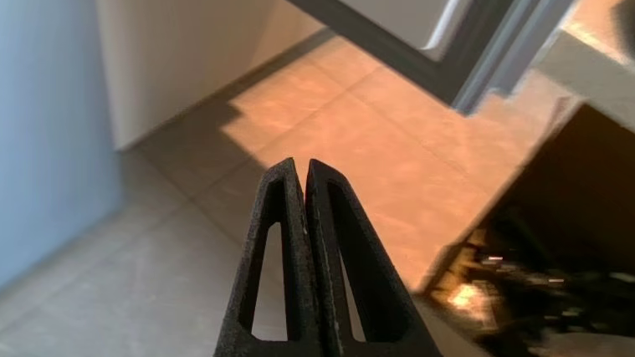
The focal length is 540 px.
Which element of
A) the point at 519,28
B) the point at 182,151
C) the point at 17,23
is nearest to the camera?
the point at 519,28

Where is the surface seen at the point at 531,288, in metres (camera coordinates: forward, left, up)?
(1.030, -0.388, -0.202)

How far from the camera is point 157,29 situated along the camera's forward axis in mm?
987

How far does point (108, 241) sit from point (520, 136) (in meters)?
1.230

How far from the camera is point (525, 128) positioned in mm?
1727

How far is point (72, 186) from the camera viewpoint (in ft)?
3.231

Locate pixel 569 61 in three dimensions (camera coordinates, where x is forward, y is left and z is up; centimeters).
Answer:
(43.2, -18.8, 8.8)

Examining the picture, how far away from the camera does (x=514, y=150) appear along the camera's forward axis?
1661mm

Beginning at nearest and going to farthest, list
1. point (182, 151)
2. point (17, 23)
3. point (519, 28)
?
point (519, 28), point (17, 23), point (182, 151)

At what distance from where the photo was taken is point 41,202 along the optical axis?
942mm

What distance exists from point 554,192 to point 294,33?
740 mm

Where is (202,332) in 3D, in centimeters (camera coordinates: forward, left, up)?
(112.5, 25.0, -33.0)

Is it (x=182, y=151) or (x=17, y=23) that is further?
(x=182, y=151)

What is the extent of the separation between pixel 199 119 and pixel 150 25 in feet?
1.605

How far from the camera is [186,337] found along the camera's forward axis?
1.110 metres

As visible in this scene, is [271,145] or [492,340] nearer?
[492,340]

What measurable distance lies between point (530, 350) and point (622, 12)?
2.308 ft

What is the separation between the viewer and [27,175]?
869 millimetres

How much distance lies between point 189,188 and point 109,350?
0.431 metres

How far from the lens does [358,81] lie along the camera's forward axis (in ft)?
5.510

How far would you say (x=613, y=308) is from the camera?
3.357 feet

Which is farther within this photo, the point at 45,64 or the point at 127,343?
the point at 127,343

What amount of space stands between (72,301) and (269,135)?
2.171 feet
